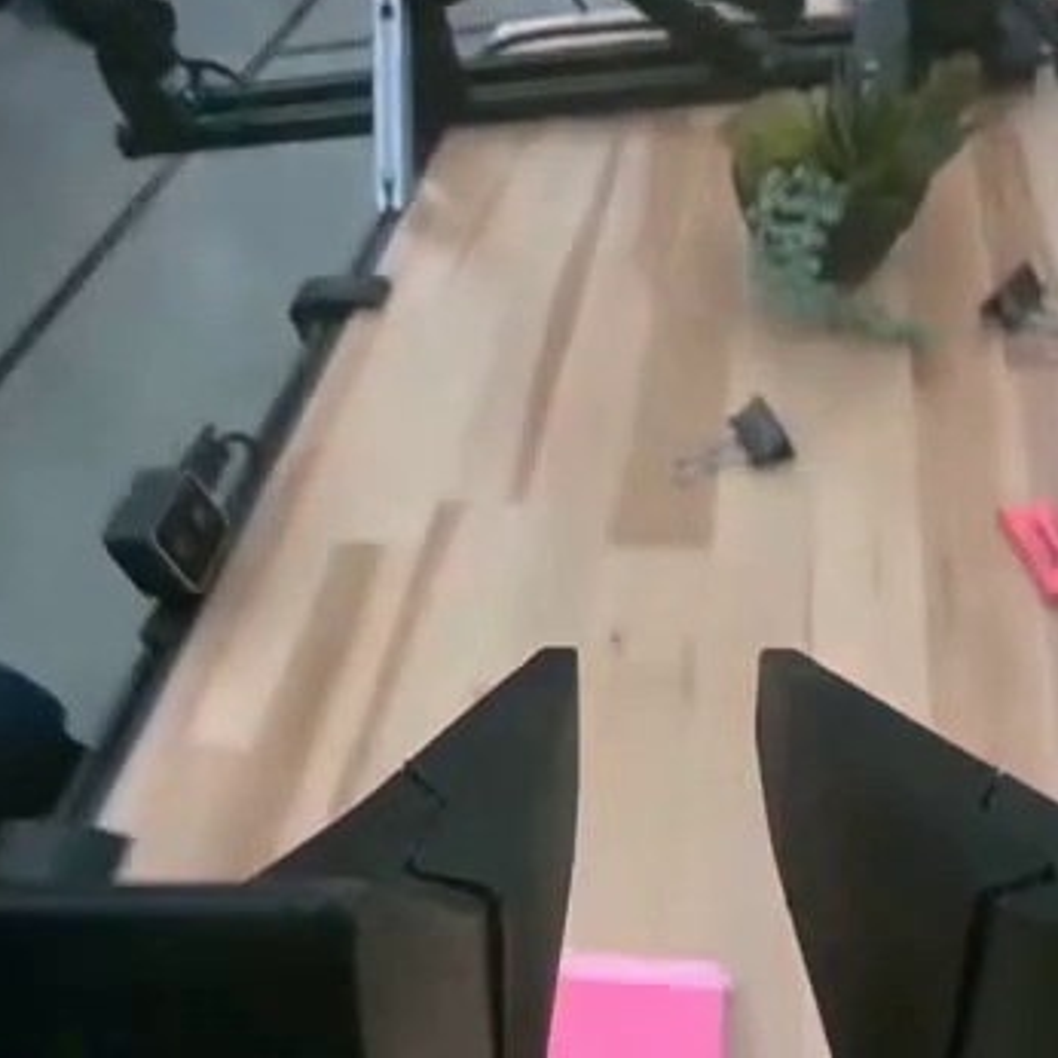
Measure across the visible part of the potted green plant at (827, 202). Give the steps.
Real size ≈ 12.0 cm
Edges: (800, 314), (860, 74)
Size in pixels = √((860 − 800)² + (314 − 74)²) = 247 px
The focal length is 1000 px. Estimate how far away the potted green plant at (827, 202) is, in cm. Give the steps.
Distance from the camera = focal length × real size ÷ size in pixels = 1000 × 12.0 ÷ 247 = 48.6 cm
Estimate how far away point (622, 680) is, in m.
0.399
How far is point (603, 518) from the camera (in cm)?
45.8
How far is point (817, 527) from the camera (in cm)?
43.2
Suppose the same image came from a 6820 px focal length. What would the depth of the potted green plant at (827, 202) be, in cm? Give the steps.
Distance from the camera = focal length × real size ÷ size in pixels = 6820 × 12.0 ÷ 247 = 331.3 cm
